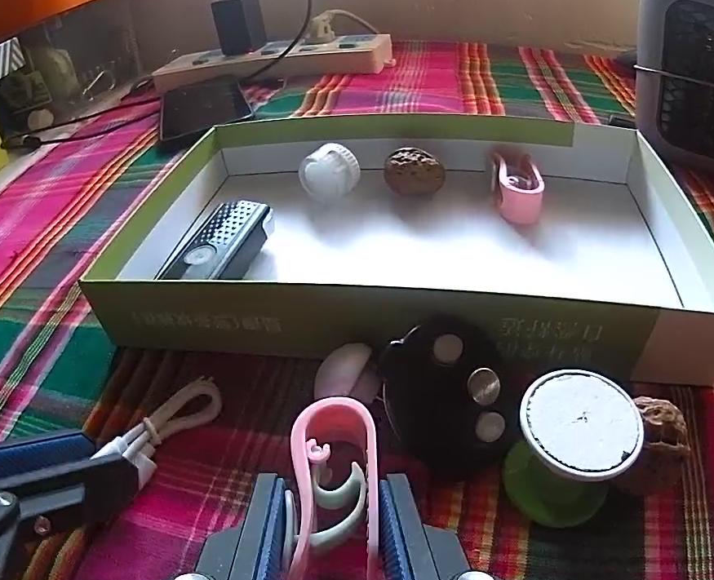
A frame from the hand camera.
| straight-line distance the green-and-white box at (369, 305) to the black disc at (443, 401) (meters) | 0.038 |
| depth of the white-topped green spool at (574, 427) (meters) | 0.113 |
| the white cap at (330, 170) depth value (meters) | 0.245 |
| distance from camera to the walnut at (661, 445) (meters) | 0.113 |
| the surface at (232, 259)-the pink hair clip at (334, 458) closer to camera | pink hair clip at (334, 458) |
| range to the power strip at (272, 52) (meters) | 0.464 |
